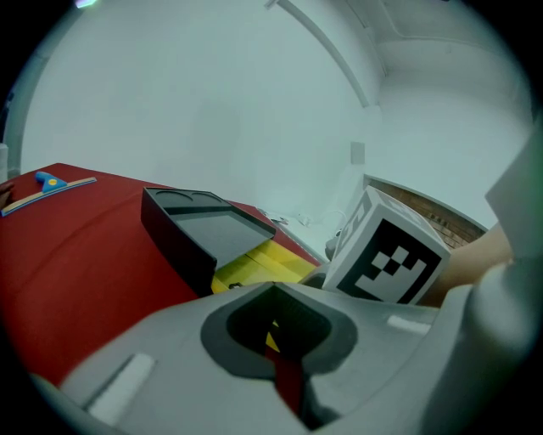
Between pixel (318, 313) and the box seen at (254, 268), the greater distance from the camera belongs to the box seen at (254, 268).
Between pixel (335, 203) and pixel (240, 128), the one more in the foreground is pixel (240, 128).
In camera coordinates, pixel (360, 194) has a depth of 122.5 centimeters.
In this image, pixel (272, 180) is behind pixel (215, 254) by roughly 60.0 centimeters.
